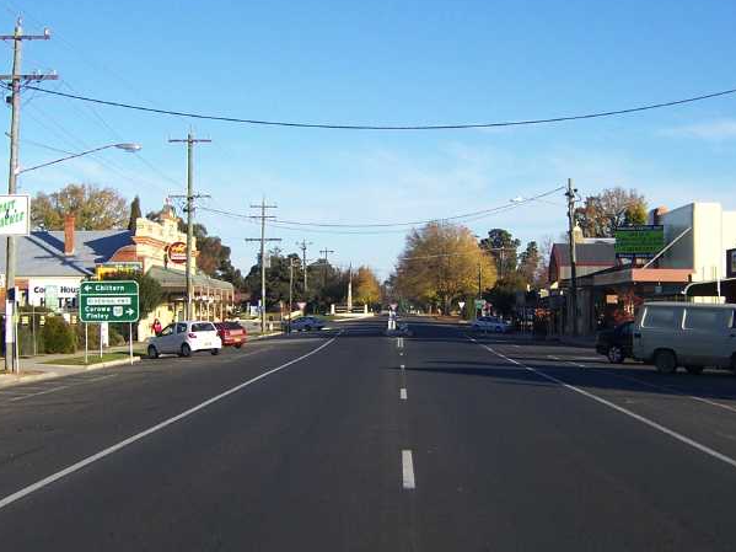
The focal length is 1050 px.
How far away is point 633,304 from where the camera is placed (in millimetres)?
62245

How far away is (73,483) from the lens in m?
12.0

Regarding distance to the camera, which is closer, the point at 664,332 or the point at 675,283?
the point at 664,332

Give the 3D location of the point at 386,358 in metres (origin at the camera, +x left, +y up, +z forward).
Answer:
(-0.71, -3.17, 40.38)

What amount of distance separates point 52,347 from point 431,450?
122ft

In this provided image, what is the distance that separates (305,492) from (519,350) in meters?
40.0

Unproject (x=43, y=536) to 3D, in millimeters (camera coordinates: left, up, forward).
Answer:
(2877, -2312, 9245)

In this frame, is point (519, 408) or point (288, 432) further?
point (519, 408)

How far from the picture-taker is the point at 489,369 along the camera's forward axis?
111 feet

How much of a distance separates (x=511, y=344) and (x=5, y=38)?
32.9 metres

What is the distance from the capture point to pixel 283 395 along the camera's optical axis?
938 inches

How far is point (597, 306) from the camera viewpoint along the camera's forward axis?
7562 centimetres

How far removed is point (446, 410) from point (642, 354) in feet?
48.1

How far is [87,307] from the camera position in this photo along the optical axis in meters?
44.2

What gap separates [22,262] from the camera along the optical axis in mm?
65144

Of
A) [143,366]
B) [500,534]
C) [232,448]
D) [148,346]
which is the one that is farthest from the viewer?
[148,346]

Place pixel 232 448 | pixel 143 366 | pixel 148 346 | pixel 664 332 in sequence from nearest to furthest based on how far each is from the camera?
pixel 232 448 → pixel 664 332 → pixel 143 366 → pixel 148 346

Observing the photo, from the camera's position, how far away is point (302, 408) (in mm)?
20561

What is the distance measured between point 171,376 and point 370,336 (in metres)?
37.4

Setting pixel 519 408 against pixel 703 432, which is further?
pixel 519 408

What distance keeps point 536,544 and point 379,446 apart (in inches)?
245

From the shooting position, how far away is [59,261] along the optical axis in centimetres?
6529

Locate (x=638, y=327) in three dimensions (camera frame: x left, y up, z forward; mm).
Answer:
(-8524, -1639, 33288)
